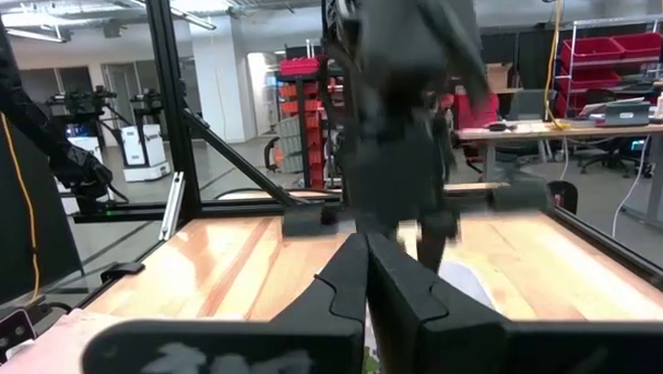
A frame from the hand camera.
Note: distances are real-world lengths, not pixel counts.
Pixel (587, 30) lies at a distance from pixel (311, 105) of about 359 cm.
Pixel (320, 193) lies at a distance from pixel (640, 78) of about 429 cm.
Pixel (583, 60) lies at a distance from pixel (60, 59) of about 619 cm.
